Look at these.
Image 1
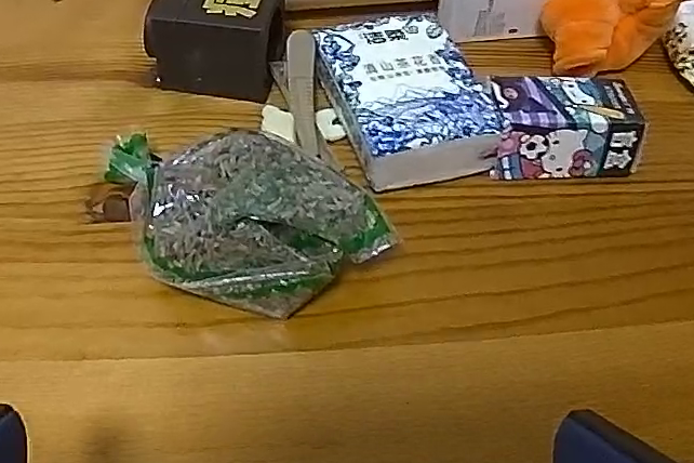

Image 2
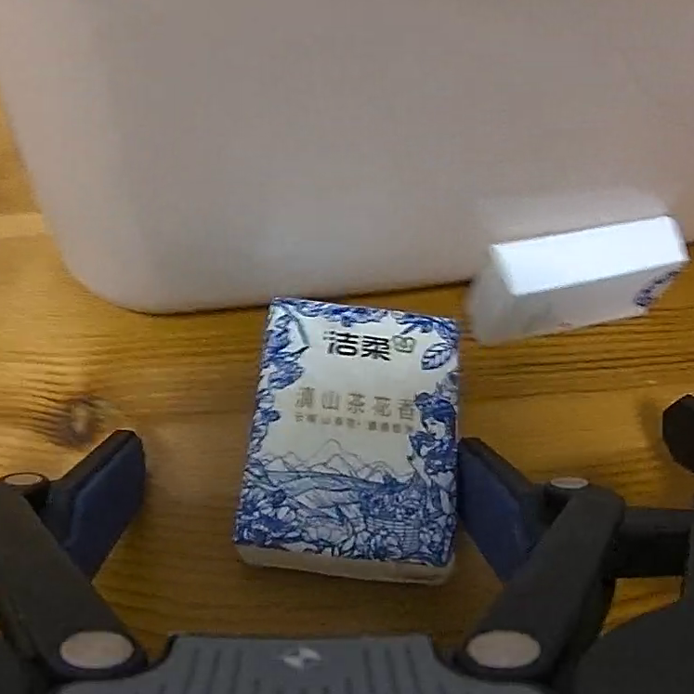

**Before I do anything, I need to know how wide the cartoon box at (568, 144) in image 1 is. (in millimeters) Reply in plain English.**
Best guess: 33 mm.

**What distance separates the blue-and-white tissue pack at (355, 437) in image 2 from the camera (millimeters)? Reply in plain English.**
Close to 133 mm.

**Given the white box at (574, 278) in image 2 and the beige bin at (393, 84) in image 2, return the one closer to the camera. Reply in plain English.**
The beige bin is closest.

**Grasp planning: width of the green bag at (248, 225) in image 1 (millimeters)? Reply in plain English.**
I'd put it at 46 mm.

